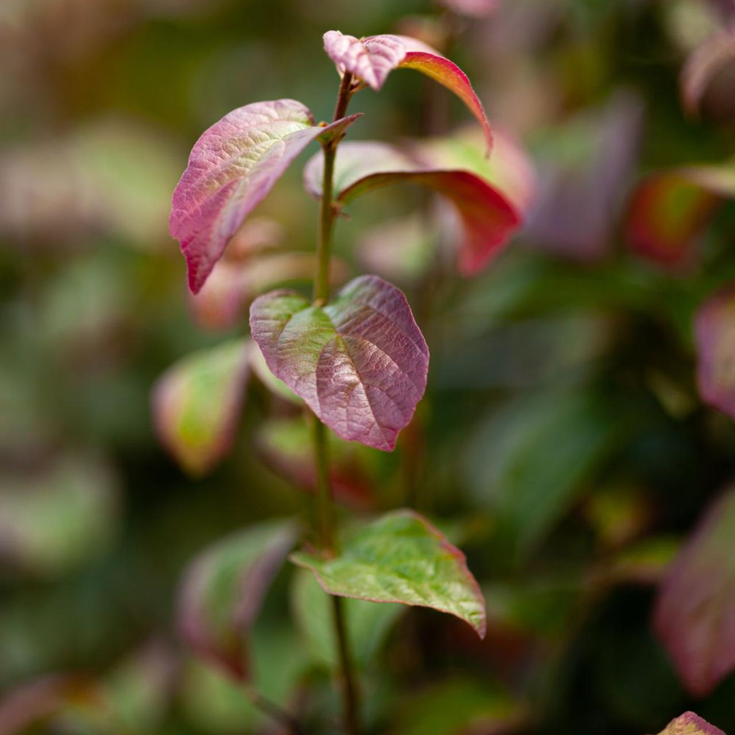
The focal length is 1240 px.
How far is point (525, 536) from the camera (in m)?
0.501
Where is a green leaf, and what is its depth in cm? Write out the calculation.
Location: (401, 568)
Edge pixels: (291, 555), (478, 587)
Apparent size = sqrt((478 - 291)^2 + (587 - 555)^2) = 190 px
True size: about 5.4 cm
Depth = focal length * true size / apparent size = 1240 * 5.4 / 190 = 35.2 cm
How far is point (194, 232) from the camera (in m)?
0.316
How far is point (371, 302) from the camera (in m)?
0.346
